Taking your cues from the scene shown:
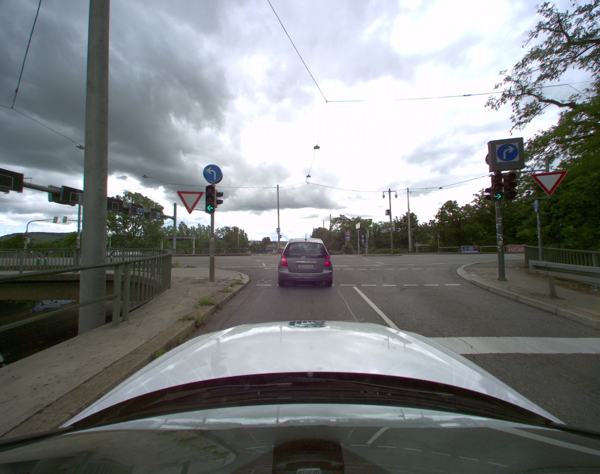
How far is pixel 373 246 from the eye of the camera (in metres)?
43.9

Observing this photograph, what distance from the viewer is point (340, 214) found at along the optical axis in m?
67.6

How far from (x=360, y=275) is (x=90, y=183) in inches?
342

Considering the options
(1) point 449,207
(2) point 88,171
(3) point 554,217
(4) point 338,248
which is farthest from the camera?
(4) point 338,248

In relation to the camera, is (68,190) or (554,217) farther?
(68,190)

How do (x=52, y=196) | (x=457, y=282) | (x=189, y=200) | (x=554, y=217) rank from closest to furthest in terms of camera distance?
(x=189, y=200) < (x=457, y=282) < (x=554, y=217) < (x=52, y=196)

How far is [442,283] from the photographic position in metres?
7.58

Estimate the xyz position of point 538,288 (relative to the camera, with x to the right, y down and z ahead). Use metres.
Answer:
(6.31, 1.40, 6.06)

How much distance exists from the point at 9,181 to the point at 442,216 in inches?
1920

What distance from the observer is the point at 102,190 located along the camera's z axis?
3798 mm

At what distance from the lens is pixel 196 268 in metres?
11.1

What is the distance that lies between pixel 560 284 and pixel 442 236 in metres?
40.1

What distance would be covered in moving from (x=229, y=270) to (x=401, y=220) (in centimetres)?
3864

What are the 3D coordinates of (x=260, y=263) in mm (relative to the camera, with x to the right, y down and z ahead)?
(-2782, 1735, 14349)

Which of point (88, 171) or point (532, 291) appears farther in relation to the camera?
point (532, 291)

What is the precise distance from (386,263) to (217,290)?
35.2 ft

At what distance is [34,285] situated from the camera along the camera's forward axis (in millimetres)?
10160

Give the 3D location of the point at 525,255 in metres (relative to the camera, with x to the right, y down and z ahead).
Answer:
(9.96, 0.87, 10.09)

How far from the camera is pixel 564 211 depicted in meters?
8.49

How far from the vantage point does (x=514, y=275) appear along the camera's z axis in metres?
8.14

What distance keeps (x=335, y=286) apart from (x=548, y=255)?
7453mm

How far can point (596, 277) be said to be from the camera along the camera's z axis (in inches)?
166

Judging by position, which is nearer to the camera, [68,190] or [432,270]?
[432,270]
